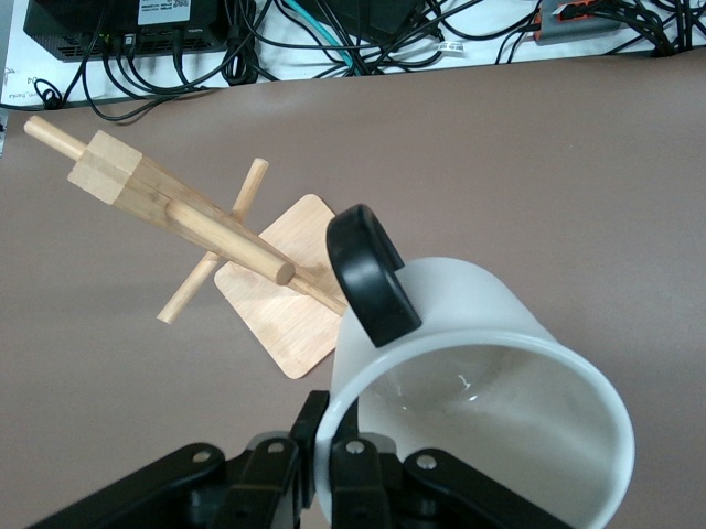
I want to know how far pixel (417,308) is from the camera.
12.6 cm
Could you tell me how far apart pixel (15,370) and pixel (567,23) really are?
78.4 cm
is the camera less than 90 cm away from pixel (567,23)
yes
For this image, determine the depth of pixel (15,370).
52.0 cm
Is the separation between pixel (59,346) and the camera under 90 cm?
yes
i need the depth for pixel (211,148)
54.1 cm
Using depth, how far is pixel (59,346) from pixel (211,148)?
30.8 cm
